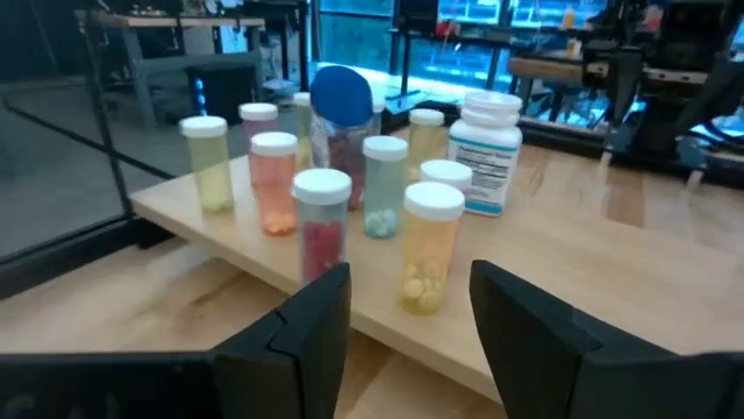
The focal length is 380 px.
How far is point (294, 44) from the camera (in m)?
3.897
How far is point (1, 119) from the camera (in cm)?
295.5
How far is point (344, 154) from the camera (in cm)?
25.0
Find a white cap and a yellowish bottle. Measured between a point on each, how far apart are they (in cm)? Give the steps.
White cap: pixel (435, 201), depth ~ 16.2 cm
Yellowish bottle: pixel (202, 128), depth ~ 23.4 cm
Difference in the image plane ~ 14.2 cm
Depth difference = 23.4 - 16.2 = 7.2 cm
Distance = sqrt(difference in the image plane**2 + depth difference**2) = sqrt(14.2**2 + 7.2**2) = 15.9 cm
